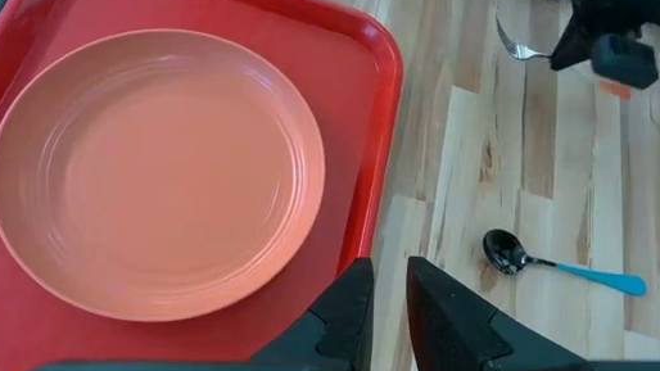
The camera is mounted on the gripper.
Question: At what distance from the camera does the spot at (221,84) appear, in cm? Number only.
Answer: 40.4

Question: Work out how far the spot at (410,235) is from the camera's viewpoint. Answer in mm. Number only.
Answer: 401

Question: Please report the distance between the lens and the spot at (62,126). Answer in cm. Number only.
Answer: 35.9

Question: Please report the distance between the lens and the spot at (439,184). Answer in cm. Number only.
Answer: 42.6

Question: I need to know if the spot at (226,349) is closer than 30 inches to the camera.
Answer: yes

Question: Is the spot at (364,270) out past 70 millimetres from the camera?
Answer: yes

